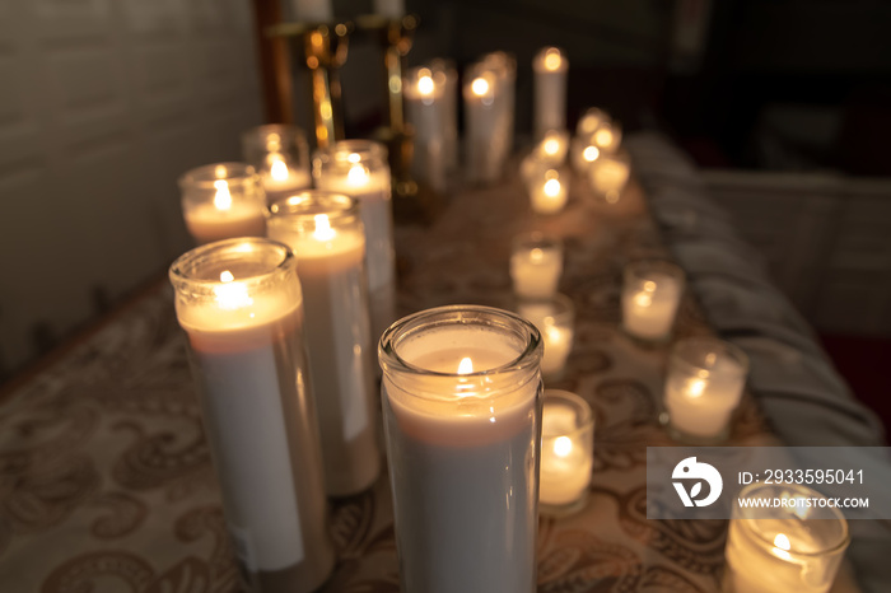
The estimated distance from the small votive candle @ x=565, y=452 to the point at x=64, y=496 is 32.1 centimetres.
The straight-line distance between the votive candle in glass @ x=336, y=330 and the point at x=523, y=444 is 14.9 centimetres.
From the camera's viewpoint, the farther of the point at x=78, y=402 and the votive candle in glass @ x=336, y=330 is the point at x=78, y=402.
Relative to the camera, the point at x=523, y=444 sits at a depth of 35.1 centimetres.
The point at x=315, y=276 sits 43.9 centimetres from the camera.
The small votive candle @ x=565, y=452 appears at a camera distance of 46.1 centimetres.
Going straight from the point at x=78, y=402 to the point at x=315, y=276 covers 27.6 centimetres.
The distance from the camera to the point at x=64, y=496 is 50.6 centimetres.
